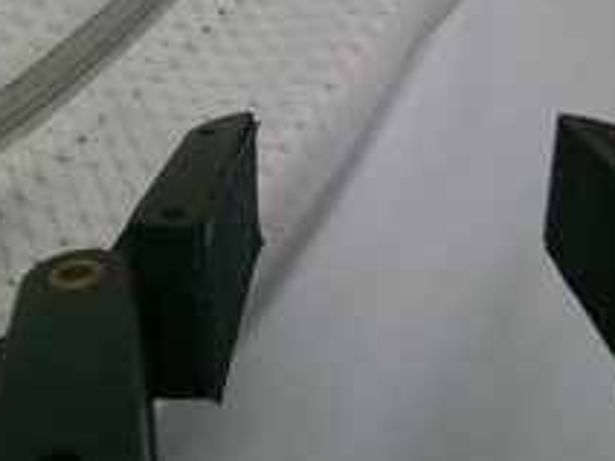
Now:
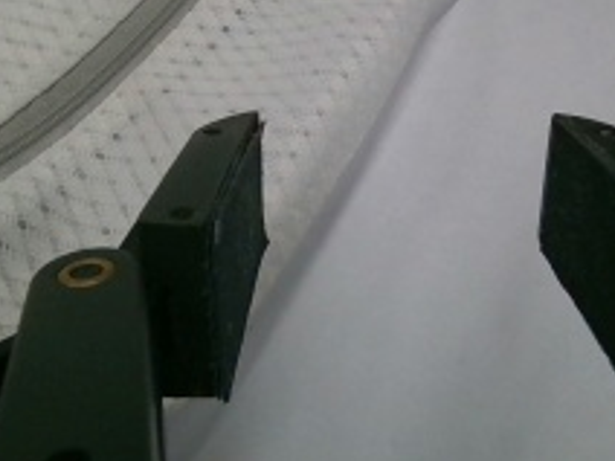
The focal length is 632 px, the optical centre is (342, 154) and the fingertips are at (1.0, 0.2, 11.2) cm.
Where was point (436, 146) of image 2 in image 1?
[423, 164]
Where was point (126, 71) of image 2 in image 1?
[97, 68]
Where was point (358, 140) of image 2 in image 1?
[342, 153]
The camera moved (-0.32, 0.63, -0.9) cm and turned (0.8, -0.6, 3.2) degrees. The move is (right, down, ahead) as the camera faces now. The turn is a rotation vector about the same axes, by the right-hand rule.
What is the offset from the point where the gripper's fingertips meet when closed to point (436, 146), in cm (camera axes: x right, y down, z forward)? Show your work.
Same point in image 1: (423, 164)
Lens distortion: small
Without the rotation = (423, 164) rotated by (-0.8, 0.6, -3.2) degrees = (430, 168)
Shift in y = 168 − 146 = 22 px
Pixels from centre = 168 − 154 = 14 px
Depth = (focal length × move down − pixels from centre × move ahead) ÷ shift = (632 × 0.63 − 14 × (-0.9)) ÷ 22 = (398.16 − (-12.6)) ÷ 22 = 410.76 ÷ 22 = 18.7 cm
Right of the camera = (x − centre x) × depth ÷ focal length = (436 − 342) × 18.7 ÷ 632 = 2.8 cm
Down from the camera = (y − centre y) × depth ÷ focal length = (146 − 154) × 18.7 ÷ 632 = -0.2 cm
From the fingertips = (right, down, depth) − fingertips = (2.8, -0.2, 18.7) − (1.0, 0.2, 11.2) = (1.8, -0.4, 7.5) cm
Would closing now pinch that exact spot? no
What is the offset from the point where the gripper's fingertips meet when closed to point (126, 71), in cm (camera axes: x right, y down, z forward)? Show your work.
Same point in image 1: (97, 68)
Lens distortion: small
Without the rotation = (97, 68) rotated by (-0.8, 0.6, -3.2) degrees = (101, 91)
Shift in x = 101 − 126 = -25 px
Pixels from centre = 101 − 342 = -241 px
Depth = (focal length × move right − pixels from centre × move ahead) ÷ shift = (632 × (-0.32) − (-241) × (-0.9)) ÷ (-25) = (-202.24 − 216.9) ÷ (-25) = -419.14 ÷ (-25) = 16.8 cm
Right of the camera = (x − centre x) × depth ÷ focal length = (126 − 342) × 16.8 ÷ 632 = -5.7 cm
Down from the camera = (y − centre y) × depth ÷ focal length = (71 − 154) × 16.8 ÷ 632 = -2.2 cm
From the fingertips = (right, down, depth) − fingertips = (-5.7, -2.2, 16.8) − (1.0, 0.2, 11.2) = (-6.7, -2.4, 5.6) cm
Would closing now pinch that exact spot? no
